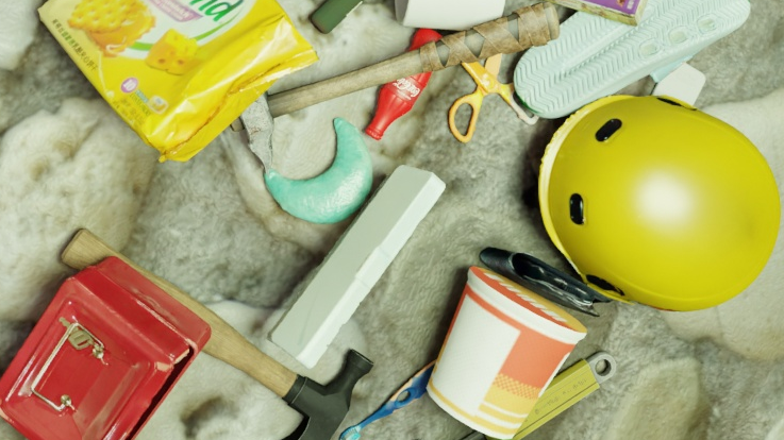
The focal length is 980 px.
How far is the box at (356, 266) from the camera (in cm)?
88.0
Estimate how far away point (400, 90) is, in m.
0.936
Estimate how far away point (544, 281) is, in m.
0.940
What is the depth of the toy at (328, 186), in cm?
94.5
